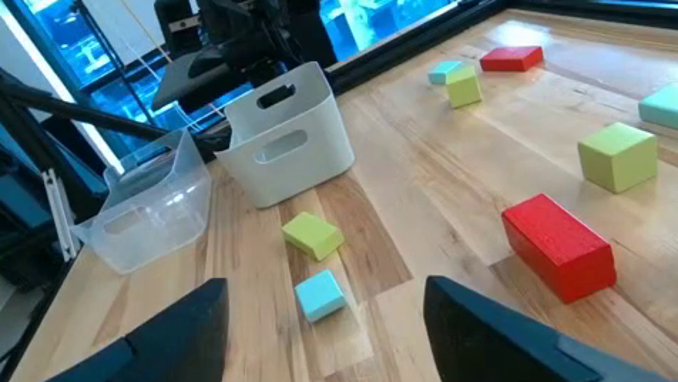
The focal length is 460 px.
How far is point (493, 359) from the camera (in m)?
0.076
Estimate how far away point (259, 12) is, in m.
0.526
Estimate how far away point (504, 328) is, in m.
0.077
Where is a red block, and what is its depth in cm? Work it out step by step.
Pixel: (553, 241)
Opposite edges: (520, 204), (601, 288)
Size in the image = sqrt((601 - 520)^2 + (288 - 204)^2) = 117 px
Real size ≈ 6.6 cm
Distance = focal length * real size / size in the image = 460 * 6.6 / 117 = 25.9 cm
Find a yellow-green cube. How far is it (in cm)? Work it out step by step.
Pixel: (618, 151)
Opposite edges: (605, 127), (635, 186)
Size in the image = sqrt((635 - 605)^2 + (186 - 127)^2) = 66 px
Real size ≈ 4.3 cm
Distance = focal length * real size / size in the image = 460 * 4.3 / 66 = 30.0 cm
